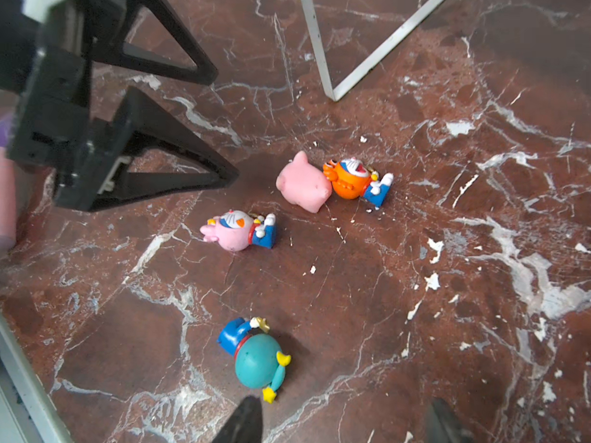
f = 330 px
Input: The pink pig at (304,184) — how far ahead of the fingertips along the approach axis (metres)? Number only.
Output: 0.166
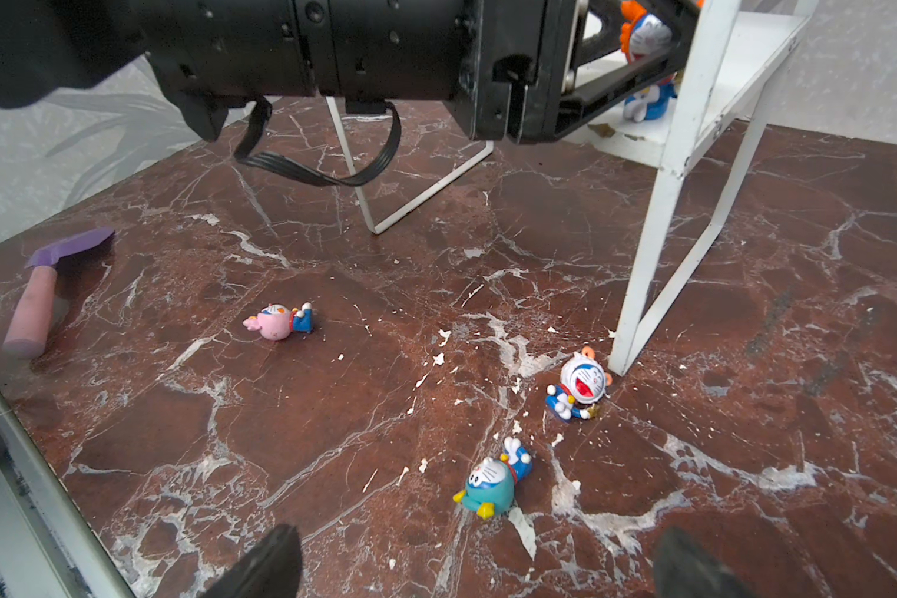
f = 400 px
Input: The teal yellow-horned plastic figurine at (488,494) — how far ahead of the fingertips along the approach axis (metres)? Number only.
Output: 0.097
